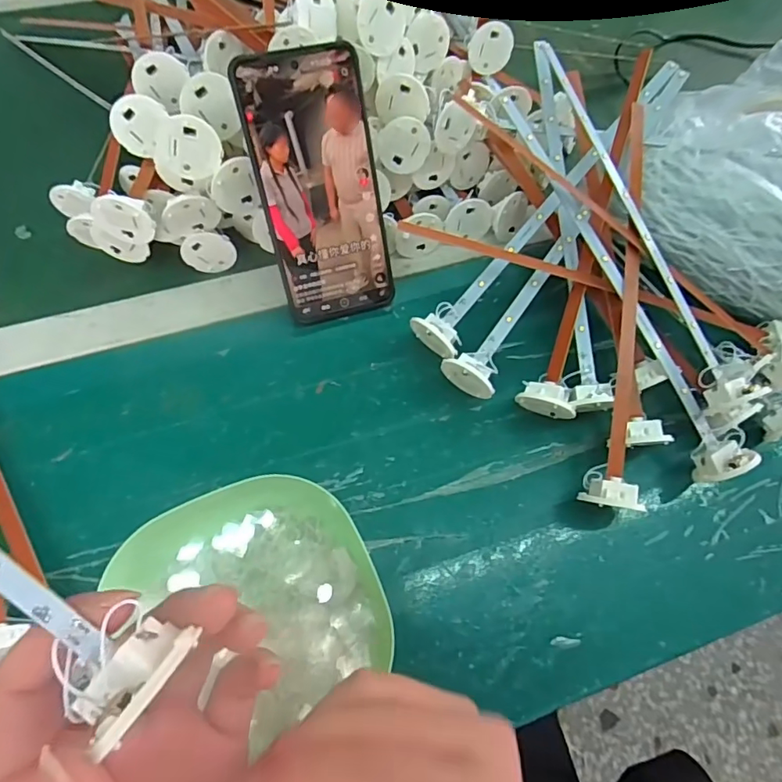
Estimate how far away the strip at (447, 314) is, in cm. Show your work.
Edge pixels: (686, 77), (422, 342)
Physical span across the view: about 27.6 cm
Span in pixels = sqrt((686 - 422)^2 + (342 - 77)^2) = 374 px
Focal length: about 520 px
Distance = focal length * physical span / span in pixels = 520 * 27.6 / 374 = 38.4 cm
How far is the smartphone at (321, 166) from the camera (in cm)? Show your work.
Edge pixels: (288, 48), (332, 320)
Physical span across the view: about 18.2 cm
Span in pixels = sqrt((332 - 288)^2 + (320 - 48)^2) = 276 px
Distance = focal length * physical span / span in pixels = 520 * 18.2 / 276 = 34.3 cm
